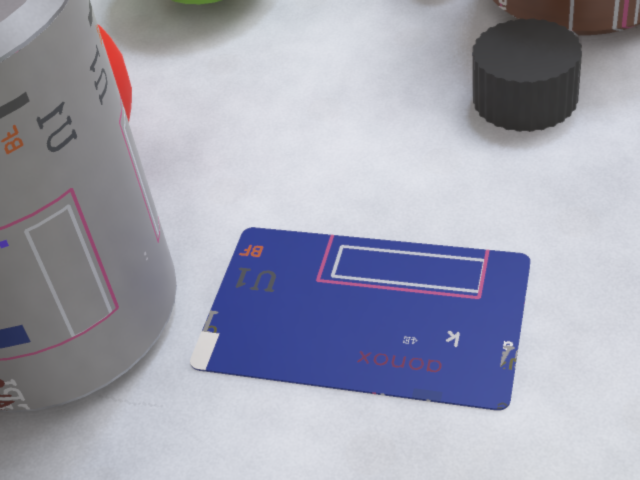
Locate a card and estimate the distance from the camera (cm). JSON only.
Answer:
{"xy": [369, 317], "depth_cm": 28.4}

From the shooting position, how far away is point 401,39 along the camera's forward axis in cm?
37.4

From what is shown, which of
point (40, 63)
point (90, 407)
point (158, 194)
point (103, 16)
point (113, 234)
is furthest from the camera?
point (103, 16)

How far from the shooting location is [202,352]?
0.282 m

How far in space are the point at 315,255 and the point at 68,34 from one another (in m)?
0.110

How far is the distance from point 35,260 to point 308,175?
0.113m

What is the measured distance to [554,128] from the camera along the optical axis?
331 mm

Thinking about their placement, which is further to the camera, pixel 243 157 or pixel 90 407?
pixel 243 157

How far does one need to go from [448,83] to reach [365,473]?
0.504 feet

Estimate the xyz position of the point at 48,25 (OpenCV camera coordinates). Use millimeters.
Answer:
(-55, -44, 212)

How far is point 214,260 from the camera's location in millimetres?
307

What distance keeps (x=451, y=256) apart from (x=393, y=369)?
4.3 centimetres

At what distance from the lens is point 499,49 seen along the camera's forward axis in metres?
0.330

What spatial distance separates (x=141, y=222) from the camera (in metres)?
0.264

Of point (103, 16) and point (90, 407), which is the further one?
point (103, 16)

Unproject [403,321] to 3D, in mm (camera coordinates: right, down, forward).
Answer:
(23, 22, 281)

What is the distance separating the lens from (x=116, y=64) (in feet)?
1.046

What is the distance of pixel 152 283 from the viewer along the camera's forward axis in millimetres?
274
